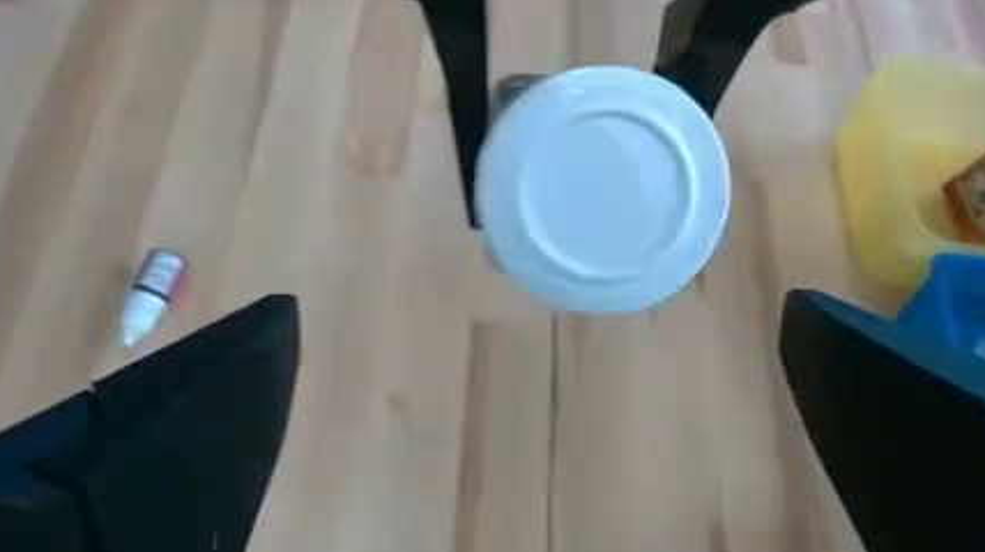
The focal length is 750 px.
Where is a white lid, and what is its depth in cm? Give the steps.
Position in the image: (606, 189)
Edges: (477, 189), (730, 189)
Size in the image = 730 − 477 = 253 px
True size ≈ 4.4 cm
Depth = focal length × true size / size in the image = 750 × 4.4 / 253 = 13.0 cm
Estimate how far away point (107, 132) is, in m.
0.421
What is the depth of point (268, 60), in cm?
45.9
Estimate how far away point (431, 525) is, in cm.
34.6
